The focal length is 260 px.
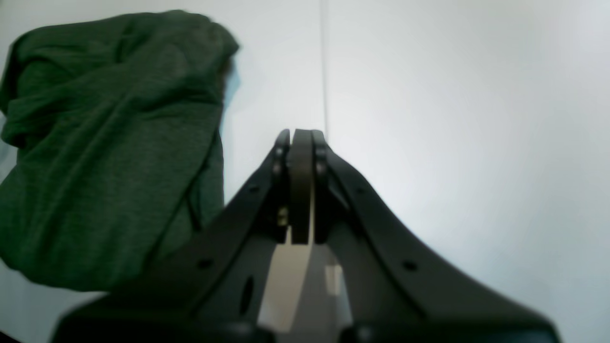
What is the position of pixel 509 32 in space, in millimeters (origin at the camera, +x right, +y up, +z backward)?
(147, 101, -187)

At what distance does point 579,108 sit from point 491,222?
9.7 cm

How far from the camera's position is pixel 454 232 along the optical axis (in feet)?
0.582

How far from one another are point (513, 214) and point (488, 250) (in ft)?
0.096

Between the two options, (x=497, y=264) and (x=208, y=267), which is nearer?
(x=208, y=267)

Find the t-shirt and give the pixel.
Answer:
[110, 143]

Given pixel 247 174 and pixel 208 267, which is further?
pixel 247 174

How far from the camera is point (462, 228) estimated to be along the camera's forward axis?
0.580ft

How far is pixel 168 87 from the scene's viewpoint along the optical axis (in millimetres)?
183

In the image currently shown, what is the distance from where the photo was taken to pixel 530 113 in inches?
7.01

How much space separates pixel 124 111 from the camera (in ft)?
0.606

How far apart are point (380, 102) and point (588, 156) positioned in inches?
5.54

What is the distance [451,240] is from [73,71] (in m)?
0.311

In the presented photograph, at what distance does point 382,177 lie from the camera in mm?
189

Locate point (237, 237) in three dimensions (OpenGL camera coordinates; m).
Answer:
(-0.017, -0.016, -0.065)

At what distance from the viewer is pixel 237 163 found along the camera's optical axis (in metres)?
0.208

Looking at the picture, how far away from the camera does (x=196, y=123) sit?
0.643ft
